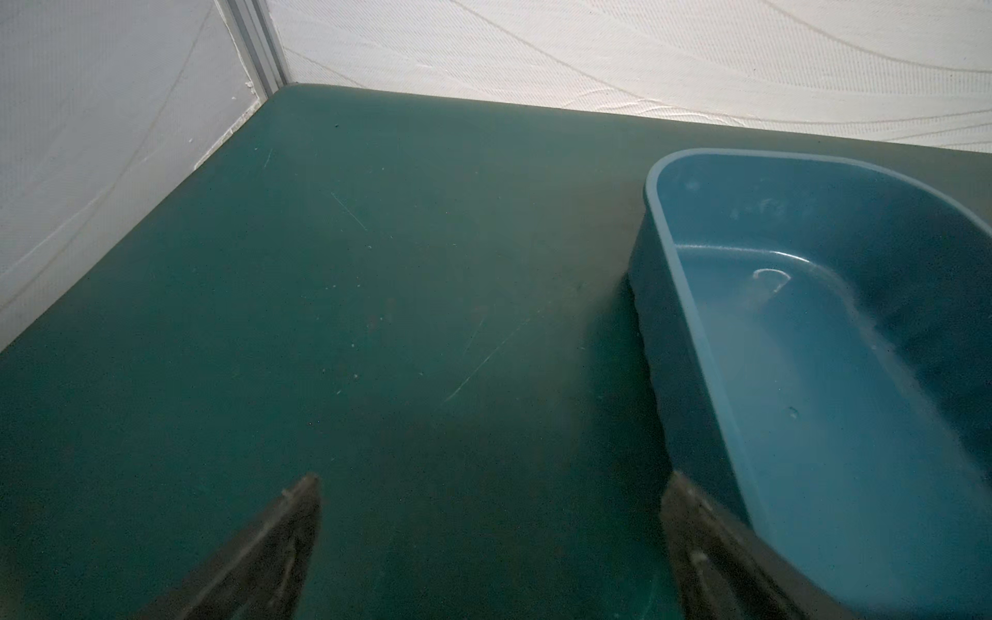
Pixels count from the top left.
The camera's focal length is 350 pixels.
1. In which direction and by how much should the end effector translate sideways to align with the blue bin located at (811,272)? [cm] A rough figure will do. Tell me briefly.
Approximately 21cm right.
2. how far forward must the claw go to be level with the blue bin located at (811,272)
[cm] A rough figure will do. Tell me briefly.
Approx. 15cm.
